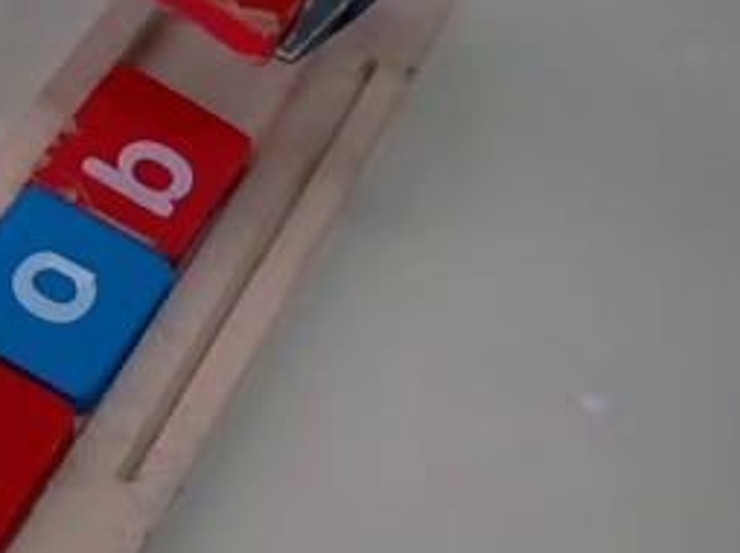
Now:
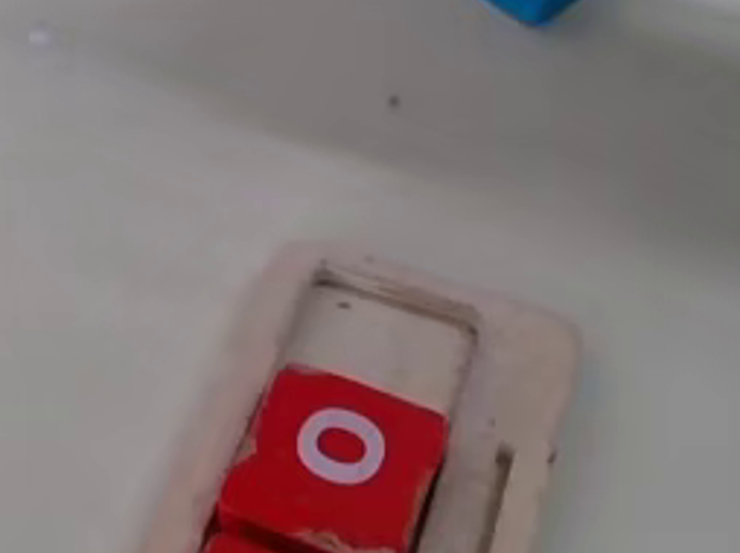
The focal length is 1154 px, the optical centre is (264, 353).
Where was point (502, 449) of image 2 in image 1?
[369, 60]
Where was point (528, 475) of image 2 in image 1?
[387, 82]
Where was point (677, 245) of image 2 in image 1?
out of view
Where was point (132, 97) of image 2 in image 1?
out of view
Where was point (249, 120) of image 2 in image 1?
out of view
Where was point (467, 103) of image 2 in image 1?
out of view
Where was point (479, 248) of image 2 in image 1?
out of view
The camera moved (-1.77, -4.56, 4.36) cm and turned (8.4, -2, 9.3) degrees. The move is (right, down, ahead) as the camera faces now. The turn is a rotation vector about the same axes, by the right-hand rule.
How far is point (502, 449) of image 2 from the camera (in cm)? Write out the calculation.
In image 1: (369, 60)
Lens distortion: small
Corrected for the turn = (369, 60) rotated by (-8.4, 2, -9.3) degrees = (372, 218)
Parallax in y = 218 - 449 = -231 px
Pixels from centre = 218 - 353 = -135 px
Depth = (focal length * move down - pixels from centre * move ahead) / parallax = (1154 * (-4.56) - (-135) * 4.36) / (-231) = (-5262.24 - (-588.6)) / (-231) = -4673.64 / (-231) = 20.2 cm
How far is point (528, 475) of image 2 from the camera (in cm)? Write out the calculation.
In image 1: (387, 82)
Lens distortion: small
Corrected for the turn = (387, 82) rotated by (-8.4, 2, -9.3) degrees = (393, 235)
Parallax in y = 235 - 475 = -240 px
Pixels from centre = 235 - 353 = -118 px
Depth = (focal length * move down - pixels from centre * move ahead) / parallax = (1154 * (-4.56) - (-118) * 4.36) / (-240) = (-5262.24 - (-514.48)) / (-240) = -4747.76 / (-240) = 19.8 cm
